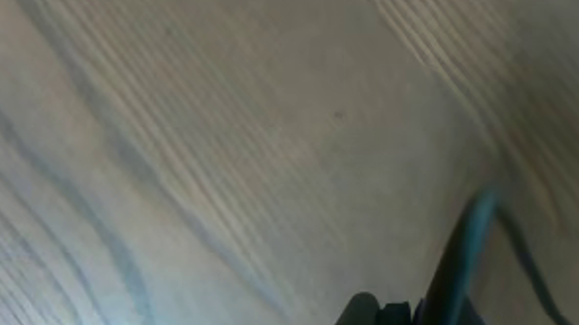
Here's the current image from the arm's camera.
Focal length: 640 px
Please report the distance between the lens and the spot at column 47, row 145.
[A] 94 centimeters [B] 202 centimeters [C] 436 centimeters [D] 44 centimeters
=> D
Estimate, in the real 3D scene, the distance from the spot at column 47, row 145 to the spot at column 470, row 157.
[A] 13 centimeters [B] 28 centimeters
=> B
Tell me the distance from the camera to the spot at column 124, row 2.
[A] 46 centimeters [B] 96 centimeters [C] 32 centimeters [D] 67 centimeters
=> A
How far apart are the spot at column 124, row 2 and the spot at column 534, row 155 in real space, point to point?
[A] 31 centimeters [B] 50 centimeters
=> A
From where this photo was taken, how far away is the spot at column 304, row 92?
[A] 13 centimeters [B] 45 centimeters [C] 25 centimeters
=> B
